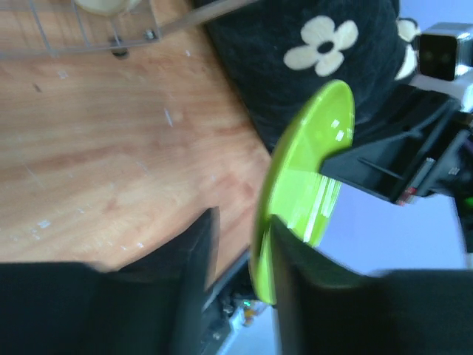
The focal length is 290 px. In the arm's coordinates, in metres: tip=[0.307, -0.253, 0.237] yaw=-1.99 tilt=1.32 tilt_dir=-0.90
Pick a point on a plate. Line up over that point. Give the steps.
Plate: at (307, 170)
Where the gripper would land: (24, 214)
Error right in the image ≈ 0.081 m
Error up in the image ≈ 0.038 m
Image right, in the arm's axes = (cos(yaw), sin(yaw)) = (cos(-1.99), sin(-1.99)) = (-0.407, -0.913)
Image up, in the arm's axes = (-sin(yaw), cos(yaw)) = (0.913, -0.407)
Move = error right × image right + error up × image up = 0.081 × (-0.407, -0.913) + 0.038 × (0.913, -0.407) = (0.002, -0.089) m
Target = tip + move = (0.307, -0.253) + (0.002, -0.089) = (0.309, -0.342) m
Distance to move = √(0.002² + (-0.089)²) = 0.089 m
Lined up already (within 0.02 m)? 0.089 ≥ 0.02, so no
